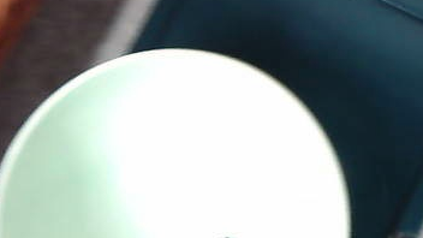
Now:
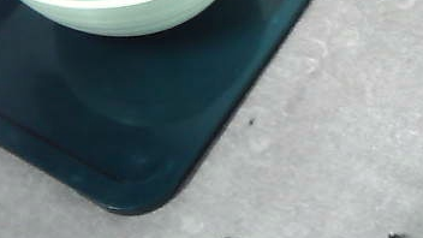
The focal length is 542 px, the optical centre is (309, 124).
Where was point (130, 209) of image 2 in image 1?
out of view
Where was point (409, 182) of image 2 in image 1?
out of view
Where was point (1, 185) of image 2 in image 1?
out of view
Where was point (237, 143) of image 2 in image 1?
out of view
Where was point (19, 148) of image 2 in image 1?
out of view
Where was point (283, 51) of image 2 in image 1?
out of view
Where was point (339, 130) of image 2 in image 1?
out of view
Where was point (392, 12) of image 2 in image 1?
out of view
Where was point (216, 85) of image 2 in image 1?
out of view
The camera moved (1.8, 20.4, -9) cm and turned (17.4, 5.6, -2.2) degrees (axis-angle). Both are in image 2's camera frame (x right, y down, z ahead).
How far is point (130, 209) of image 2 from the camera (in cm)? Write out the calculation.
Same point in image 1: out of view, so can't triangulate
Depth by eye: about 24.9 cm
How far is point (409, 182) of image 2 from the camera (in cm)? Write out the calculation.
Same point in image 1: out of view, so can't triangulate
Depth by eye: about 26.6 cm
